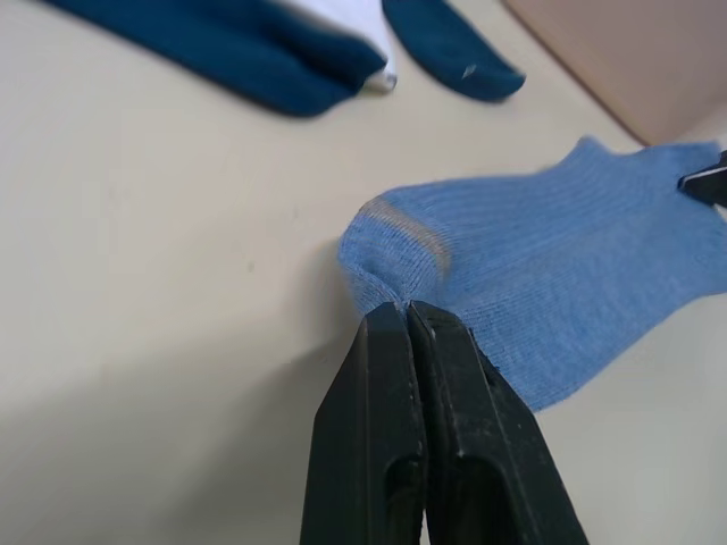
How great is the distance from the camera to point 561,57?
0.383 meters

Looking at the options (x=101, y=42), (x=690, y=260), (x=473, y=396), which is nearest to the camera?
(x=473, y=396)

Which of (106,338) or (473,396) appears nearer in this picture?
(473,396)

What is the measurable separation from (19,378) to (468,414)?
9.2 centimetres

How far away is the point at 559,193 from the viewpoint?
0.658 feet

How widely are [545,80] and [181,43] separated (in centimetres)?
28.8

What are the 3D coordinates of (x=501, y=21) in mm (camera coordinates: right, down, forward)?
(122, -221, 393)

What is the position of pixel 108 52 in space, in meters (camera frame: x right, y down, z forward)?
(-0.091, -0.079, 0.160)

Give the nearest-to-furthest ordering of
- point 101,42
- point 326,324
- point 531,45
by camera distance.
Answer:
point 326,324
point 101,42
point 531,45

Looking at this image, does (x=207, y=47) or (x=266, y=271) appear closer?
(x=266, y=271)

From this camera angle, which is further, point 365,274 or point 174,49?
point 174,49

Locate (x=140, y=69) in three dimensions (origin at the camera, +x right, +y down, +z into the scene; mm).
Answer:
(-80, -73, 162)

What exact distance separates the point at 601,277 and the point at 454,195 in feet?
0.196

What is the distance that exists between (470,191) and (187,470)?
0.124 meters

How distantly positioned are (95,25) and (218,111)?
0.055m

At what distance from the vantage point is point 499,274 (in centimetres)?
13.9

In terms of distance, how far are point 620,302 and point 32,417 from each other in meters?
0.170

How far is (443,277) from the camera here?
0.408ft

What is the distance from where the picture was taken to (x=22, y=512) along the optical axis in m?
0.083

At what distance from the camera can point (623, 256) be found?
0.175 m

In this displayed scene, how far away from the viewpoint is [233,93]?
0.177 metres

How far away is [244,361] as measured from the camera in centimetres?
11.6

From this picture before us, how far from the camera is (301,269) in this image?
13.9cm
